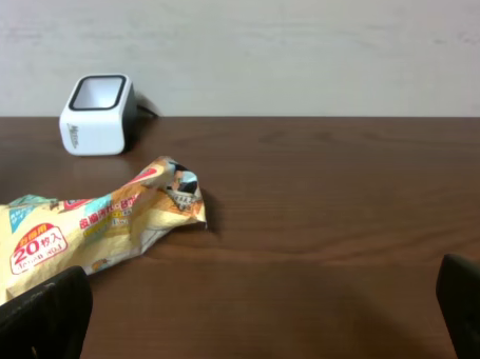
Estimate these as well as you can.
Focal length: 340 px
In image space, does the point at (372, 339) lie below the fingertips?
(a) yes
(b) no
a
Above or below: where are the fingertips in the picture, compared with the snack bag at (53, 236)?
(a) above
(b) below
b
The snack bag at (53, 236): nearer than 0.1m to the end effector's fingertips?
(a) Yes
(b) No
b
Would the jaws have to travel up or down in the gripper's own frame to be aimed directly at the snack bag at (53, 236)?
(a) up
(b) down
b
